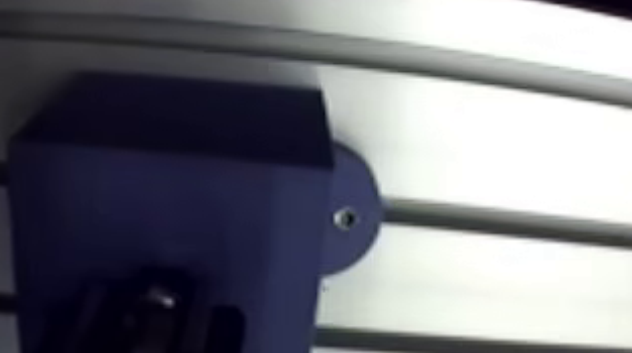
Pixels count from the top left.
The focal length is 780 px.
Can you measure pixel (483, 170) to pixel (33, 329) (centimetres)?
14.5 cm
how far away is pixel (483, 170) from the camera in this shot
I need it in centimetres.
24.5 cm
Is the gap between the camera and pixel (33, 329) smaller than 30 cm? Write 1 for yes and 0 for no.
1
